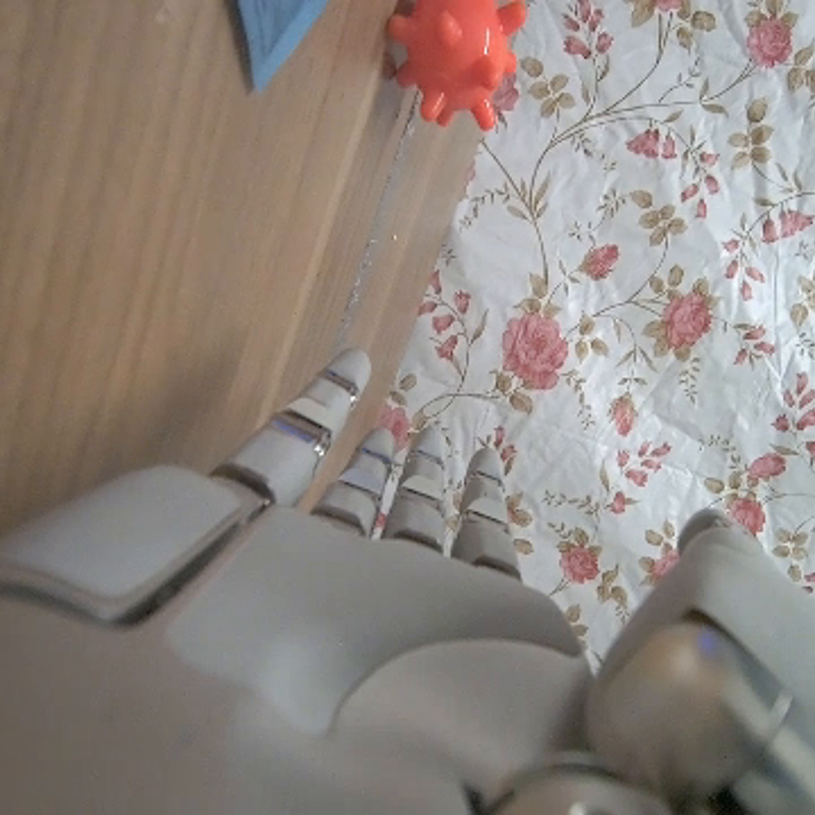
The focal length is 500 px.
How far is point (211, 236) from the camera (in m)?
0.163
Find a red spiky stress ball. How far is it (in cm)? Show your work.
Position in the image: (456, 32)
Endpoints: (404, 65), (515, 65)
Size in pixels = 515 - 404 = 111 px
Actual size ≈ 5.4 cm
Depth = focal length × actual size / size in pixels = 500 × 5.4 / 111 = 24.3 cm
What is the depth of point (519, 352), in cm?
59.3
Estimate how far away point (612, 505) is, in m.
0.614
